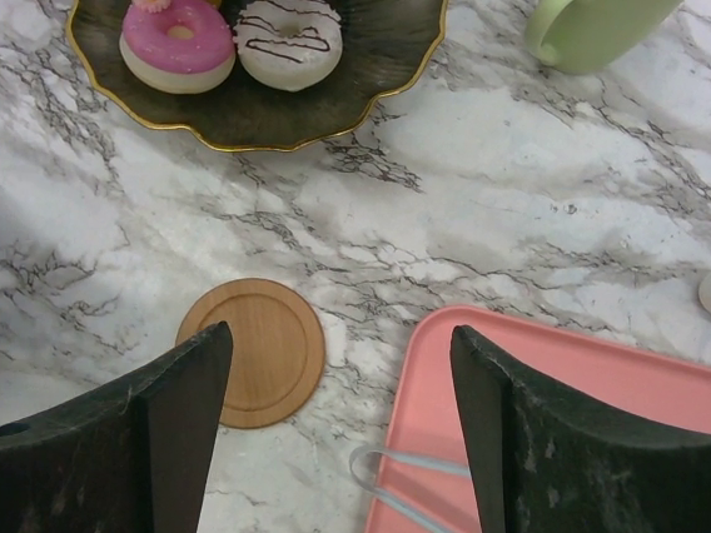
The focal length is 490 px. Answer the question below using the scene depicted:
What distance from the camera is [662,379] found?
304mm

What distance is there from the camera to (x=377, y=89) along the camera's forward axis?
0.311m

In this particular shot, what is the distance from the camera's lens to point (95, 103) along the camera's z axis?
0.336 metres

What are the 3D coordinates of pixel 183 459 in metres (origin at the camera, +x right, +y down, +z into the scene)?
(-0.042, 0.047, 0.119)

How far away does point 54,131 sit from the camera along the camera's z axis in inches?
13.00

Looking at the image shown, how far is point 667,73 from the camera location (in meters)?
0.361

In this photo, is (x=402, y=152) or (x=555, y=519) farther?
(x=402, y=152)

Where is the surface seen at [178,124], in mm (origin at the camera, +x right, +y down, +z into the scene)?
(-106, -85, 293)

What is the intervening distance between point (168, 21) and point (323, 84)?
0.102 meters

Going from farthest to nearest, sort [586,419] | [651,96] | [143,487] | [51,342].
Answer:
[651,96] > [51,342] > [143,487] > [586,419]

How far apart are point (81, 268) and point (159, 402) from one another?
0.798 ft

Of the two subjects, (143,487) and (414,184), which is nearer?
(143,487)

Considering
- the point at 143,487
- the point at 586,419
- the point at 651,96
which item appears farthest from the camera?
the point at 651,96

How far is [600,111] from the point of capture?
13.80 inches

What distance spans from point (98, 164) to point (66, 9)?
126mm

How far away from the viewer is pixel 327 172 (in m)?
0.331

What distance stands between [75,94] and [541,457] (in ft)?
1.219

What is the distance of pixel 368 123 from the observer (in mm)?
341

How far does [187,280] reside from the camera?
0.310m

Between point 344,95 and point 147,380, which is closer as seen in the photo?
point 147,380

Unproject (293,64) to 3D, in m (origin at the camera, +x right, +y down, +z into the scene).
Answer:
(-0.039, -0.127, 0.309)

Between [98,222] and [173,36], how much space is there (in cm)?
12.6

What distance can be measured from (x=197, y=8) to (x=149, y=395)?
0.291m
